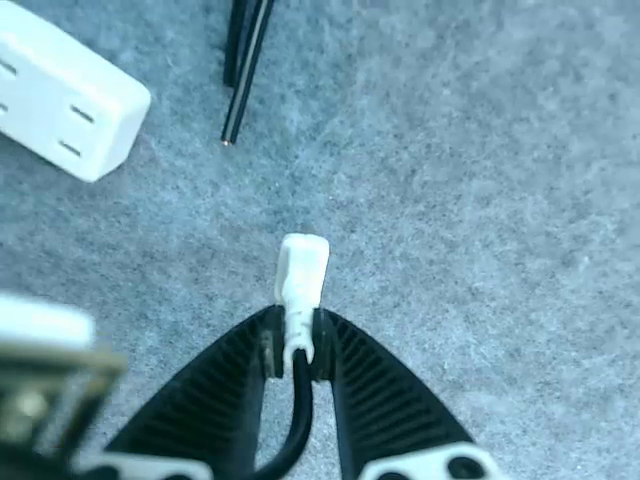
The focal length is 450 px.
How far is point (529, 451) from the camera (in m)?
0.196
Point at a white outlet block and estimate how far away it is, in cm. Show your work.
Position in the image: (60, 100)
Opposite edges: (23, 145), (84, 45)
Apparent size = √((84 − 23)² + (145 − 45)²) = 117 px
True size ≈ 3.4 cm
Distance = focal length × true size ÷ apparent size = 450 × 3.4 ÷ 117 = 13.1 cm
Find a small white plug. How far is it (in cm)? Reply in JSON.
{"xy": [301, 275], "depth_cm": 13.9}
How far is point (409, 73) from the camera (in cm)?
14.1
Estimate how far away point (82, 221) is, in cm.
15.6
